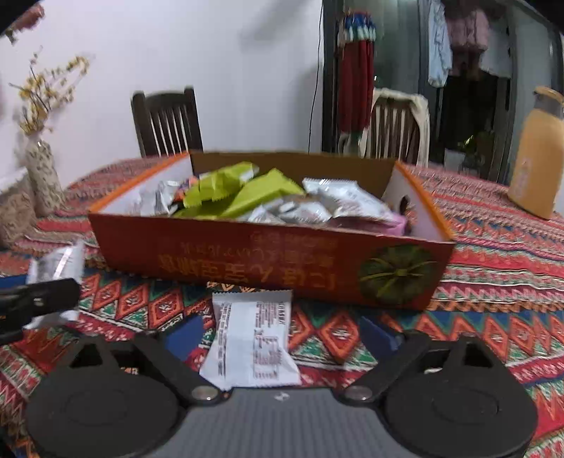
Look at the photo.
camera-nearest of point 384,381 and point 483,157	point 384,381
how much farther point 90,220 is than point 154,351	13 centimetres
nearer to lens (point 360,300 / point 450,211)	point 360,300
